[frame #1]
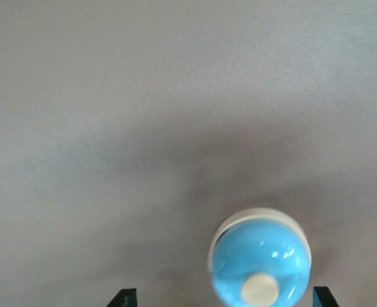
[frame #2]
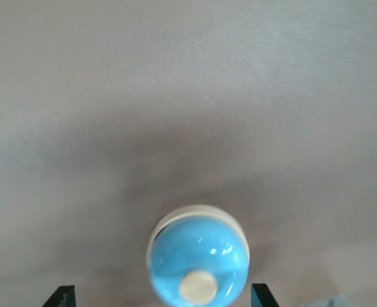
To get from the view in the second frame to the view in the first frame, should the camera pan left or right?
left
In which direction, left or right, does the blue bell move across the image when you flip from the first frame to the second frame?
left
